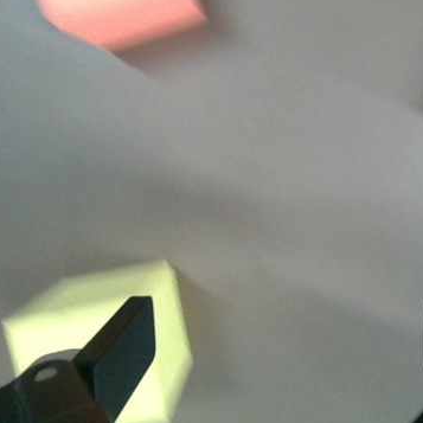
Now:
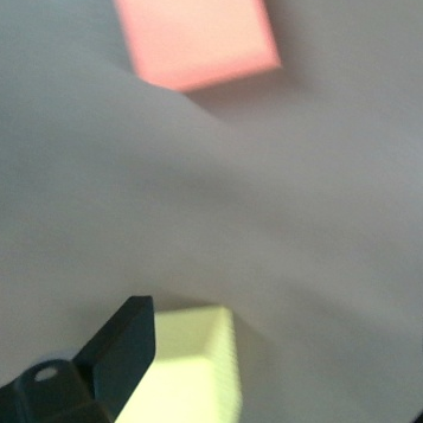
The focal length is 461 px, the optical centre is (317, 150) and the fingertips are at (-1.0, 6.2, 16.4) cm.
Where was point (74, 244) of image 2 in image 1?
[11, 211]
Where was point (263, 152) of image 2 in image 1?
[196, 106]
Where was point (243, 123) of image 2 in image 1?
[173, 78]
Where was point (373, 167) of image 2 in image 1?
[309, 113]
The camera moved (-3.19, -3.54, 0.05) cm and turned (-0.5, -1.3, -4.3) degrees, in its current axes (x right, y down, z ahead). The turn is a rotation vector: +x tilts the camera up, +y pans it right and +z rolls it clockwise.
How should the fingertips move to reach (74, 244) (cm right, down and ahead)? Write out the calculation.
Same point in image 1: (11, 211)
Lens distortion: small
Corrected for the turn = (11, 211) rotated by (0.5, 1.3, 4.3) degrees = (23, 184)
Shift in y = 184 - 244 = -60 px
Pixels from centre = 184 - 150 = 34 px
Depth = (focal length * move down - pixels from centre * move ahead) / shift = (461 * (-3.54) - 34 * 0.05) / (-60) = (-1631.94 - 1.7) / (-60) = -1633.64 / (-60) = 27.2 cm
Right of the camera ~ -14.5 cm
Down from the camera ~ 5.6 cm
Offset = (right, down, depth) - fingertips = (-14.5, 5.6, 27.2) - (-1.0, 6.2, 16.4) = (-13.5, -0.6, 10.8) cm
Between the fingers? no
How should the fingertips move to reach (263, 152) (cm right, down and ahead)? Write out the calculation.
Same point in image 1: (196, 106)
Lens distortion: small
Corrected for the turn = (196, 106) rotated by (0.5, 1.3, 4.3) degrees = (211, 94)
Shift in y = 94 - 152 = -58 px
Pixels from centre = 94 - 150 = -56 px
Depth = (focal length * move down - pixels from centre * move ahead) / shift = (461 * (-3.54) - (-56) * 0.05) / (-58) = (-1631.94 - (-2.8)) / (-58) = -1629.14 / (-58) = 28.1 cm
Right of the camera = (x - centre x) * depth / focal length = (263 - 317) * 28.1 / 461 = -3.3 cm
Down from the camera = (y - centre y) * depth / focal length = (152 - 150) * 28.1 / 461 = 0.1 cm
Offset = (right, down, depth) - fingertips = (-3.3, 0.1, 28.1) - (-1.0, 6.2, 16.4) = (-2.3, -6.1, 11.7) cm
Between the fingers? no
